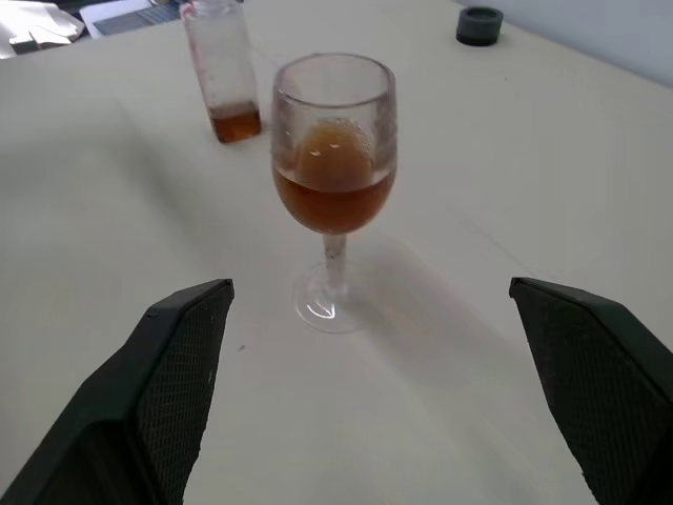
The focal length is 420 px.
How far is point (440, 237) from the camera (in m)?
0.376
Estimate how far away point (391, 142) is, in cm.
23.9
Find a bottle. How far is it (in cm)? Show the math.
Position in the image: (222, 79)
Edge pixels: (197, 75), (251, 62)
Span in pixels = sqrt((251 - 197)^2 + (75 - 62)^2) = 56 px
True span ≈ 5.7 cm
Depth = focal length * true span / span in pixels = 420 * 5.7 / 56 = 42.8 cm
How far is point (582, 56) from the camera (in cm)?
60.9
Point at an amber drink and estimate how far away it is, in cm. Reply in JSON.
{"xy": [333, 195], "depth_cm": 21.0}
